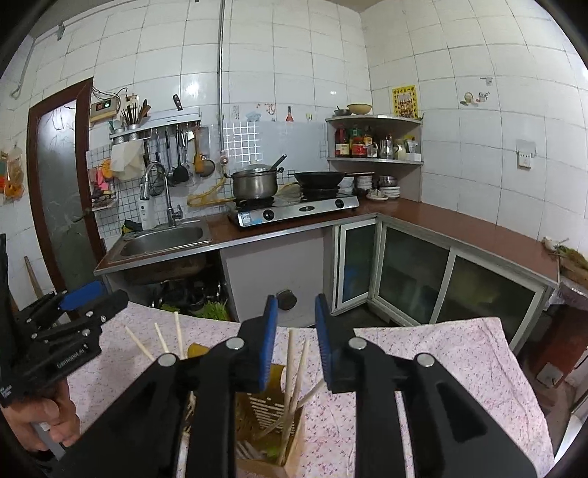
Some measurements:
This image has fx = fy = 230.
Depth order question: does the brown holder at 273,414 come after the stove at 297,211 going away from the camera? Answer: nope
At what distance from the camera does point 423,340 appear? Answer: ~37.7 centimetres
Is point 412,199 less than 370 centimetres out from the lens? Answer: yep
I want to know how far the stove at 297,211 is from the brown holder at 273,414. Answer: ~100.6 centimetres
